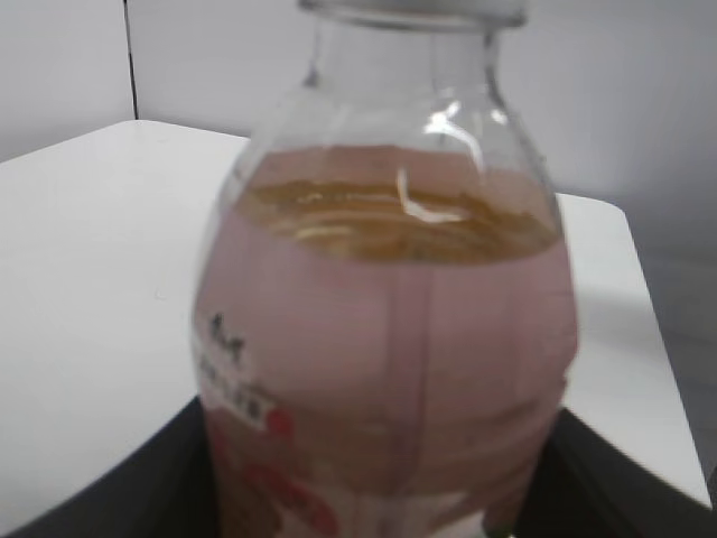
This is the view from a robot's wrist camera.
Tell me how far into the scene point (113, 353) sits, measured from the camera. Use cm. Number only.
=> 28.2
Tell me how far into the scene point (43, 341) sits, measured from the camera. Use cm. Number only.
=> 28.5
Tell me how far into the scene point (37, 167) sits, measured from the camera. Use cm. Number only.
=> 49.2
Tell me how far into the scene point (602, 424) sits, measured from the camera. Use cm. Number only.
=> 26.8
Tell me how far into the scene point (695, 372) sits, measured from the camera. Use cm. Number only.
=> 57.0
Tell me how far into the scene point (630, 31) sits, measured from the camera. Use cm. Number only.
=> 47.4
